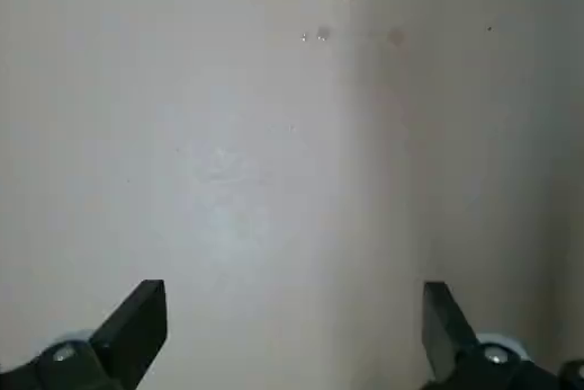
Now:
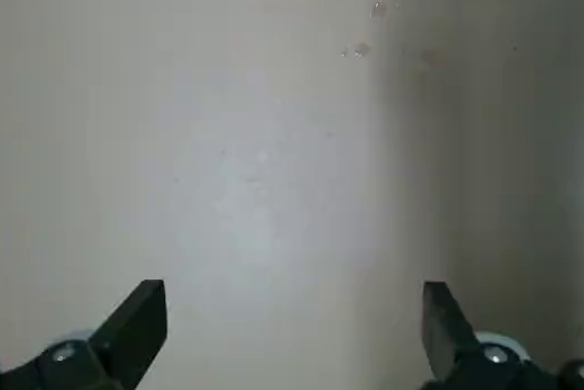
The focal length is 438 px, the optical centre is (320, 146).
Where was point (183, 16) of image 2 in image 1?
[128, 2]
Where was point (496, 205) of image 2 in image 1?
[474, 194]
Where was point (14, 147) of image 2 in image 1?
out of view
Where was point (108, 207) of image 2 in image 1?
[60, 214]
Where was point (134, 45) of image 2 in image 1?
[76, 36]
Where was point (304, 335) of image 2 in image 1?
[278, 337]
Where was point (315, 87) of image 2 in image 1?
[277, 75]
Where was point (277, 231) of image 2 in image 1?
[243, 231]
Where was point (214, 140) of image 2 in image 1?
[170, 137]
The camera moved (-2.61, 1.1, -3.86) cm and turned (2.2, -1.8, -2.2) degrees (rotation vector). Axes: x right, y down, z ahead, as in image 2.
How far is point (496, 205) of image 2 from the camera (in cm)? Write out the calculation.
Match in image 1: (474, 194)
Lens distortion: small
Corrected for the turn = (474, 194) rotated by (-2.2, 1.8, 2.2) degrees = (488, 218)
Disparity in y = 218 - 205 = 13 px
Pixels from centre = 218 - 146 = 72 px
Depth = (focal length * move down - pixels from centre * move ahead) / disparity = (438 * 1.1 - 72 * (-3.86)) / 13 = (481.8 - (-277.92)) / 13 = 759.72 / 13 = 58.4 cm
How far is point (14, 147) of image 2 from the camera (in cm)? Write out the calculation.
Match in image 1: out of view, so can't triangulate
Estimated depth ~ 58.6 cm
